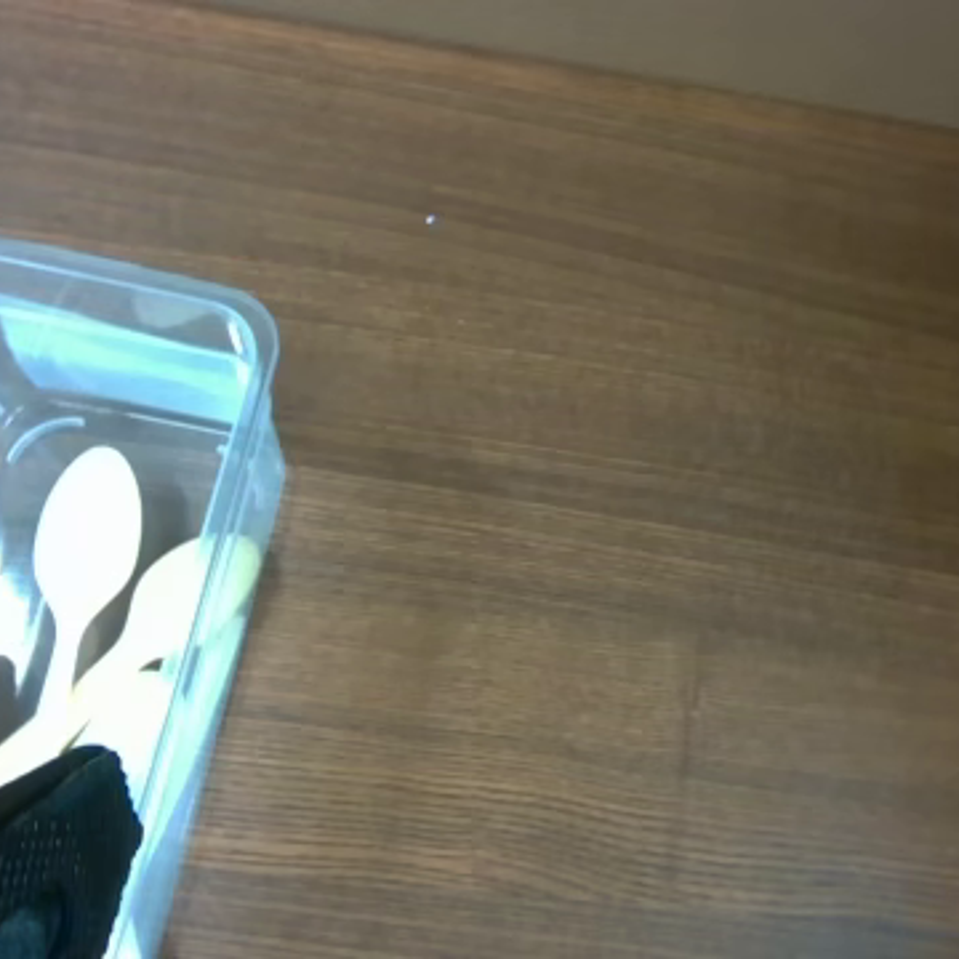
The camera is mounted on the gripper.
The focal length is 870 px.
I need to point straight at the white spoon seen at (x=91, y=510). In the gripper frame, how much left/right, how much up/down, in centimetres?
16.9 cm to the left, 7.1 cm down.

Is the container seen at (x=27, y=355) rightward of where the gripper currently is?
No.

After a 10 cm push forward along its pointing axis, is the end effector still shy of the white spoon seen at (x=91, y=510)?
Yes.

